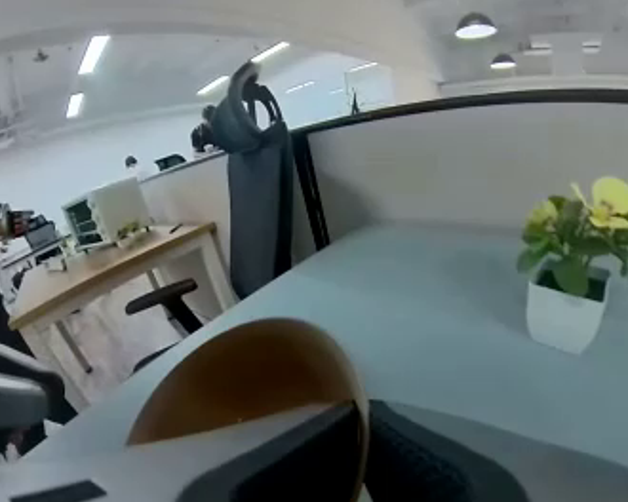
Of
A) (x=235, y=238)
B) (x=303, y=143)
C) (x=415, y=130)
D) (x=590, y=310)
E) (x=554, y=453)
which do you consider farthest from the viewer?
(x=235, y=238)

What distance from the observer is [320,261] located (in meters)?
0.518

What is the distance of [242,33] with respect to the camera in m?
2.497

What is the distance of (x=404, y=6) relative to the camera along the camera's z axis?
381.0cm

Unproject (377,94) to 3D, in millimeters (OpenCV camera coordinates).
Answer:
(994, -2656, 4406)

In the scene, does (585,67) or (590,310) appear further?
(585,67)

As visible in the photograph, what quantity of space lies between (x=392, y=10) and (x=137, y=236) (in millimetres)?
4957

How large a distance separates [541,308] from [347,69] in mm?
5256

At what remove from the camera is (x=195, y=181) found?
115.0 centimetres

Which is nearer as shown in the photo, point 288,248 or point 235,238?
point 288,248

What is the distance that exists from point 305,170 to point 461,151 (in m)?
0.411

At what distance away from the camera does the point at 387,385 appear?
231 mm

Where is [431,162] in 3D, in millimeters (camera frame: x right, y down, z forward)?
(231, -182, 533)

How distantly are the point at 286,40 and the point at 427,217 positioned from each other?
3.209 meters

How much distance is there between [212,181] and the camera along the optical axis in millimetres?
1053

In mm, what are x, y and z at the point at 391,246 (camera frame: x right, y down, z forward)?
(140, -9, 510)

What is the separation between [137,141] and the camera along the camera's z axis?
14.146 feet

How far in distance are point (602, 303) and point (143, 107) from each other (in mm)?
5561

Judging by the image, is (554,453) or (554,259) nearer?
(554,453)

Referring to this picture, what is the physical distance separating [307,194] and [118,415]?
64.9 centimetres

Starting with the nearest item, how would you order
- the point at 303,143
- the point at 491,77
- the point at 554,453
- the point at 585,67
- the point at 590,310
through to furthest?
the point at 554,453 → the point at 590,310 → the point at 303,143 → the point at 585,67 → the point at 491,77

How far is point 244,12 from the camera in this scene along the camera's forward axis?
2368 millimetres

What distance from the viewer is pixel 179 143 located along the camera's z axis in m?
4.749
